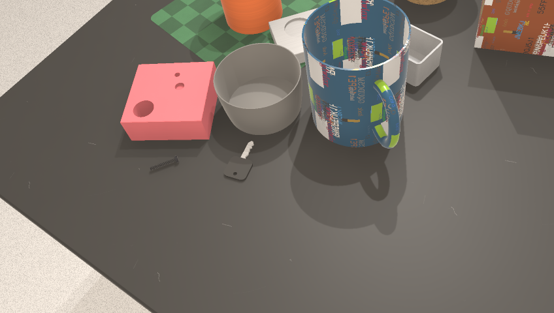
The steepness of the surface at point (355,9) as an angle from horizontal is 90°.
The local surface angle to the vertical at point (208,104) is 1°.
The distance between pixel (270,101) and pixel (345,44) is 0.101 m.
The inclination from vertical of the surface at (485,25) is 0°.
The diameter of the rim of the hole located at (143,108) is 0.023 m.
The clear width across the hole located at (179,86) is 0.010 m.
